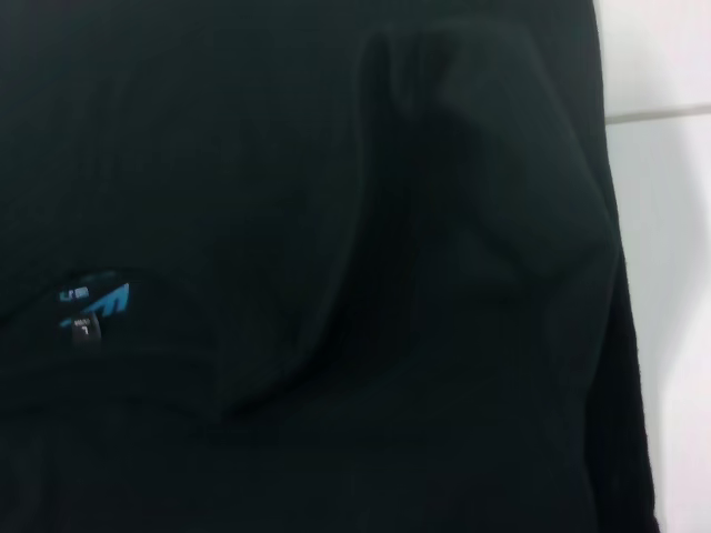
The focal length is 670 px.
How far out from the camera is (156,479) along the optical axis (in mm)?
259

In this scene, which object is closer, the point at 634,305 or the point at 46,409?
the point at 634,305

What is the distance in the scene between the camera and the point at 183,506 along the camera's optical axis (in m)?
0.249

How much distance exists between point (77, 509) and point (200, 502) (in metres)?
0.054

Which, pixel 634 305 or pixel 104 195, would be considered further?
pixel 104 195

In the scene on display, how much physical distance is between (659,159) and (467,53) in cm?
8.9

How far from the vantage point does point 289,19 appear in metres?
0.383

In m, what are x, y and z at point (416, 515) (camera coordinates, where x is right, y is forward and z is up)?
(0.018, 0.220, -0.080)

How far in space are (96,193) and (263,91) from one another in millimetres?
103

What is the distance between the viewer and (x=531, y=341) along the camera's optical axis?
0.236 metres

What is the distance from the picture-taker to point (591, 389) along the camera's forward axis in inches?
8.84

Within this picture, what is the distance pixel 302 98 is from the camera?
1.134 feet

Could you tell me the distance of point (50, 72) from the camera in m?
0.430

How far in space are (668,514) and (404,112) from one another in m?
0.158

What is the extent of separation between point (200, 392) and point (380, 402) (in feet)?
0.254

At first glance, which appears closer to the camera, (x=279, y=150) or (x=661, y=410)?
(x=661, y=410)

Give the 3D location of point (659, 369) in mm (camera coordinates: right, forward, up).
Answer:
(98, 225, -33)

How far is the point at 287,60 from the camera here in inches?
14.37

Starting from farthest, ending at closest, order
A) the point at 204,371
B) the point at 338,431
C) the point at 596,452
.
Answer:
the point at 204,371, the point at 338,431, the point at 596,452

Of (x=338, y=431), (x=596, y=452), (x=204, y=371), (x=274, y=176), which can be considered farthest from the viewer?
(x=274, y=176)

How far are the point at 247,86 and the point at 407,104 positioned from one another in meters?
0.146

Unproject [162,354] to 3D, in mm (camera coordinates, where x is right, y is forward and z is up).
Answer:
(-85, 288, -37)

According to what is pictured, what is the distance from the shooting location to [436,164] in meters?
0.252
